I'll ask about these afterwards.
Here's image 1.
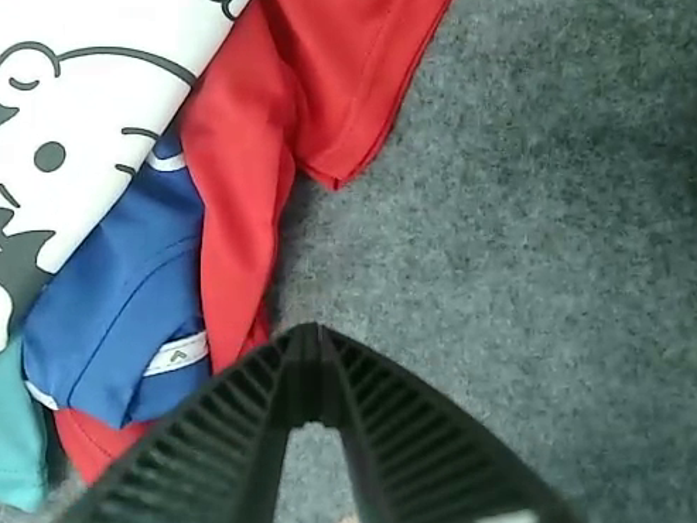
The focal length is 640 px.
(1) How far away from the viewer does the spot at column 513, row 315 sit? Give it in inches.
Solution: The spot at column 513, row 315 sits about 9.8 in away.
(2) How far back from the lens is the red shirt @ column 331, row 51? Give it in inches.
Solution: I'd estimate 9.2 in.
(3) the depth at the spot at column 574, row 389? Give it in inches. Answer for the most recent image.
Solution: It's 9.7 in away.
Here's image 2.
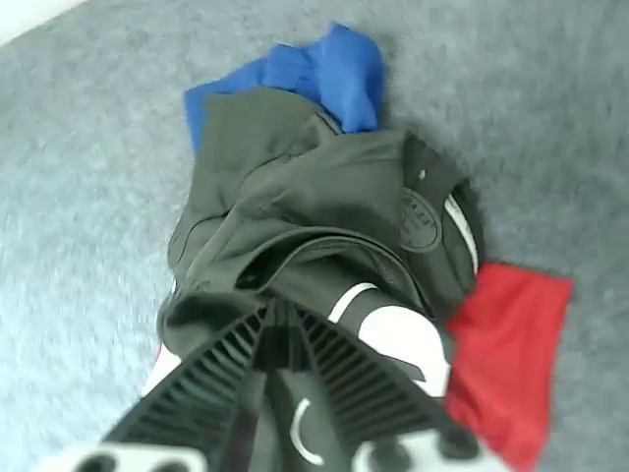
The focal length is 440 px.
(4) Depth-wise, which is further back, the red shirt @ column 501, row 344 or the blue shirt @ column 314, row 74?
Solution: That's the blue shirt.
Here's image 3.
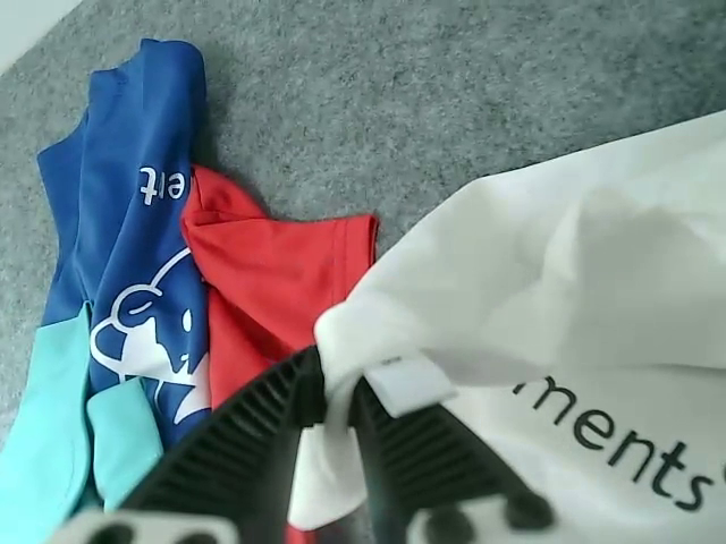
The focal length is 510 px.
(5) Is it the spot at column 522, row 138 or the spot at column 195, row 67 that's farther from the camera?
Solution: It's the spot at column 195, row 67.
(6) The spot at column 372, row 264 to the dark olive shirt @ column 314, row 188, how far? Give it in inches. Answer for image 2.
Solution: Around 1.8 in.
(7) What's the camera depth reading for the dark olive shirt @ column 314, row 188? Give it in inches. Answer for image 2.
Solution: 8.3 in, roughly.
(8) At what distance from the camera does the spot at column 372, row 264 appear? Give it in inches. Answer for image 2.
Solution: About 8.0 in from the camera.
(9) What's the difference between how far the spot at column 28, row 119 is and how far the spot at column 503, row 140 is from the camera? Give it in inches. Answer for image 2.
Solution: Looks like 5.8 in.
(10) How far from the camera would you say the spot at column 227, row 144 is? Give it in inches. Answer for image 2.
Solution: About 10.6 in.
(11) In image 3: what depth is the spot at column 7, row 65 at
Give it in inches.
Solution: That's 16.6 in.
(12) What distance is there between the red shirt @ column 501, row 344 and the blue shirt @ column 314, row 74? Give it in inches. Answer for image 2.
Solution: Roughly 6.8 in.
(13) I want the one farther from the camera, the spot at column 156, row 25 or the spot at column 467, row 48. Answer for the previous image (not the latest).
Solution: It's the spot at column 156, row 25.
